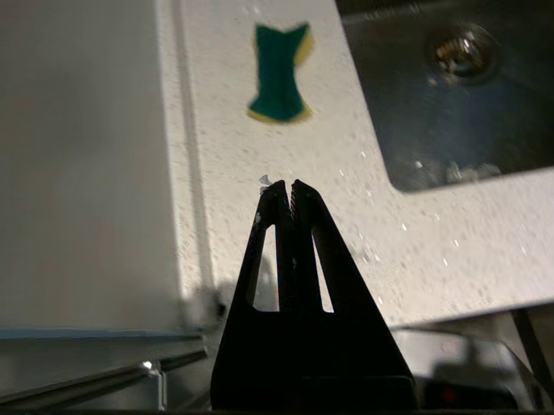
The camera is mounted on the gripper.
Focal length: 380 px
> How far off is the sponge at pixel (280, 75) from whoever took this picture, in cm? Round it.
33 cm
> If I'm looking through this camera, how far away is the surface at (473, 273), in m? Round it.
0.28 m
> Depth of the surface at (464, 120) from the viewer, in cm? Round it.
58 cm
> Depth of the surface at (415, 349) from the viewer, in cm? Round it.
90 cm
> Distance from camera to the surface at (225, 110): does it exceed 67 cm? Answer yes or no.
No
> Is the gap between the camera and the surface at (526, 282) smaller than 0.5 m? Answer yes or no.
Yes
